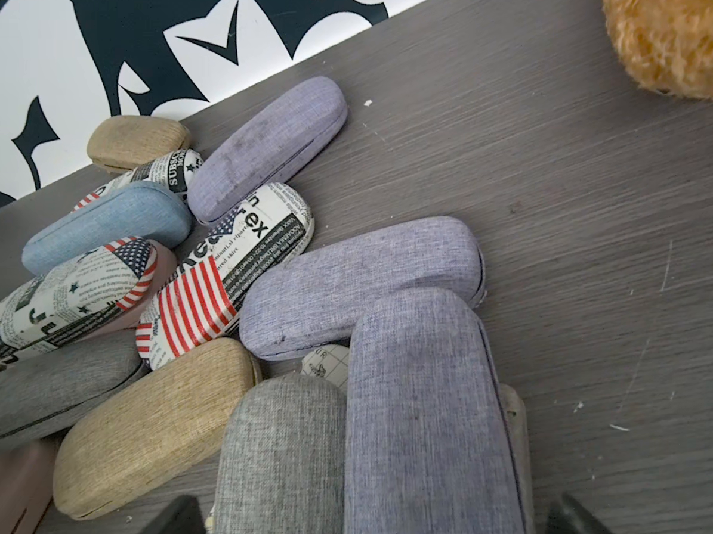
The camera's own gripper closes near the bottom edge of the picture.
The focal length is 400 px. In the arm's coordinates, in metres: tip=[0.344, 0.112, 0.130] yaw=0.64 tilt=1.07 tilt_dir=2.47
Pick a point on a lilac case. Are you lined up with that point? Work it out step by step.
Lilac case: pixel (430, 451)
Going straight down, the gripper lands at: (445, 523)
Error right in the image ~ -0.004 m
Error up in the image ~ 0.022 m
Image right, in the arm's axes = (cos(yaw), sin(yaw)) = (cos(0.64), sin(0.64)) = (0.802, 0.597)
Image up, in the arm's axes = (-sin(yaw), cos(yaw)) = (-0.597, 0.802)
Move = error right * image right + error up * image up = -0.004 * (0.802, 0.597) + 0.022 * (-0.597, 0.802) = (-0.016, 0.015) m
New position = tip + move = (0.344, 0.112) + (-0.016, 0.015) = (0.328, 0.127) m
Distance to move = sqrt((-0.016)**2 + 0.015**2) = 0.022 m
Lined up (within 0.02 m)? 0.022 >= 0.02, so no
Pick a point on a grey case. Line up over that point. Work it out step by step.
Grey case: pixel (281, 513)
Going straight down, the gripper lands at: (445, 523)
Error right in the image ~ -0.065 m
Error up in the image ~ 0.003 m
Image right, in the arm's axes = (cos(yaw), sin(yaw)) = (cos(0.64), sin(0.64)) = (0.802, 0.597)
Image up, in the arm's axes = (-sin(yaw), cos(yaw)) = (-0.597, 0.802)
Move = error right * image right + error up * image up = -0.065 * (0.802, 0.597) + 0.003 * (-0.597, 0.802) = (-0.054, -0.036) m
New position = tip + move = (0.344, 0.112) + (-0.054, -0.036) = (0.290, 0.076) m
Distance to move = sqrt((-0.054)**2 + (-0.036)**2) = 0.065 m
Lined up before moving (within 0.02 m)? 0.065 >= 0.02, so no
